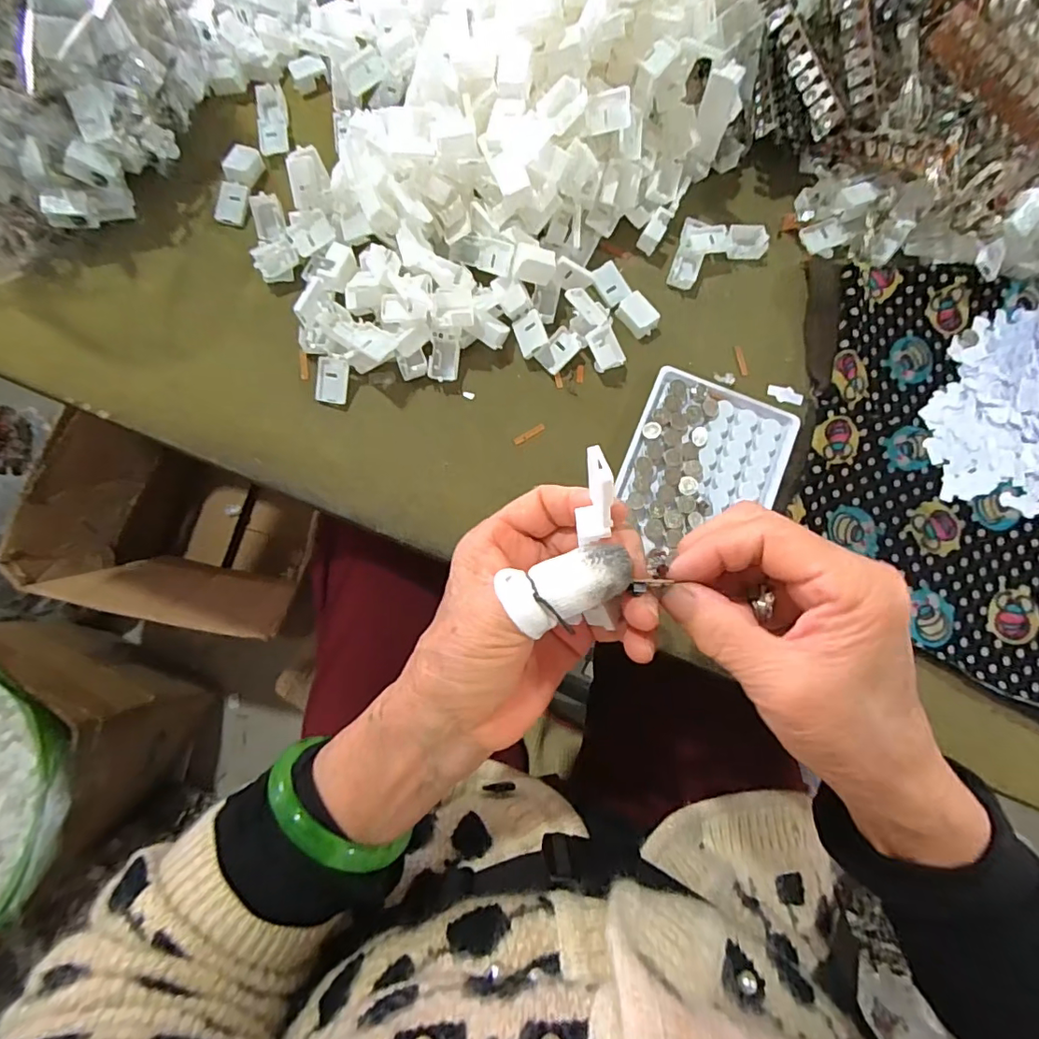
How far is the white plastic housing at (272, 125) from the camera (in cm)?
38.2
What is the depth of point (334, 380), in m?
0.34
